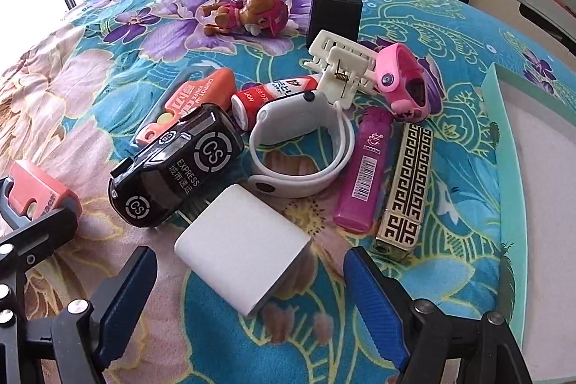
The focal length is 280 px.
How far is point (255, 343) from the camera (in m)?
0.104
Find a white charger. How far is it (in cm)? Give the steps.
Position in the image: (240, 245)
Endpoints: (209, 285), (272, 208)
Apparent size = √((272 - 209)² + (285 - 208)²) = 99 px
Real size ≈ 4.0 cm
Depth = focal length × real size / apparent size = 280 × 4.0 / 99 = 11.3 cm
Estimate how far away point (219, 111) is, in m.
0.130
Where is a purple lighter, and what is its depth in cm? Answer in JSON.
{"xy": [353, 215], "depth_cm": 12.4}
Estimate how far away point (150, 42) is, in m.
0.239
